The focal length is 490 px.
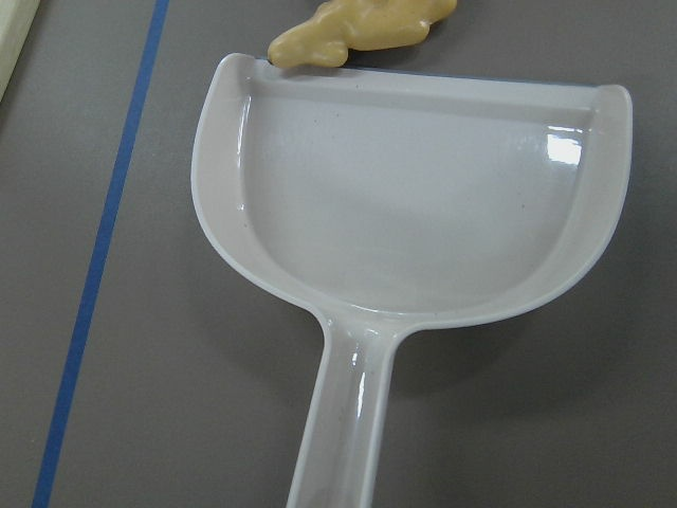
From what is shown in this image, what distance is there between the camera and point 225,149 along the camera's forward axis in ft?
0.96

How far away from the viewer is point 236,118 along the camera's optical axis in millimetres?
309

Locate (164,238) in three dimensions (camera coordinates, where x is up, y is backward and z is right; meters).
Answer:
(0.011, -0.307, -0.109)

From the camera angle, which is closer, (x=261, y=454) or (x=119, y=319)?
(x=261, y=454)

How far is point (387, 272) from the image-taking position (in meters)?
0.28

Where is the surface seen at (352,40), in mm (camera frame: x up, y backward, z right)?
(132, -301, 8)

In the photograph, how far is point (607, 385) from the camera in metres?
0.25

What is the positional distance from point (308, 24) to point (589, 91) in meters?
0.17

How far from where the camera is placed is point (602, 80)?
0.29 meters

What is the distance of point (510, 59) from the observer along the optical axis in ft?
1.00

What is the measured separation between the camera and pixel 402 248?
28.4cm

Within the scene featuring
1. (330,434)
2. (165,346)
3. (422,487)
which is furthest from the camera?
(165,346)

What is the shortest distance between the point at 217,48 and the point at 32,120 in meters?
0.14

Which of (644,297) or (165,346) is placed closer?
(644,297)

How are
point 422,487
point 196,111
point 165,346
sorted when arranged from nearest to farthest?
point 422,487 < point 165,346 < point 196,111

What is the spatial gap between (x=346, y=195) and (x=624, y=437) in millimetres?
196

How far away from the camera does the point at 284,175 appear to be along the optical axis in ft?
1.00

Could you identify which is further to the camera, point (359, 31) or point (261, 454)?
point (359, 31)

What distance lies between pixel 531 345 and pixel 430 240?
79 mm

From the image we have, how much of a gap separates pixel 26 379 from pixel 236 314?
0.14 meters

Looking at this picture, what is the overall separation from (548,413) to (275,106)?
0.789ft

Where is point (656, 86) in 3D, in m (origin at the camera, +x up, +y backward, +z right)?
(0.101, -0.288, 0.187)

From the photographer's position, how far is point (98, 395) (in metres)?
0.29
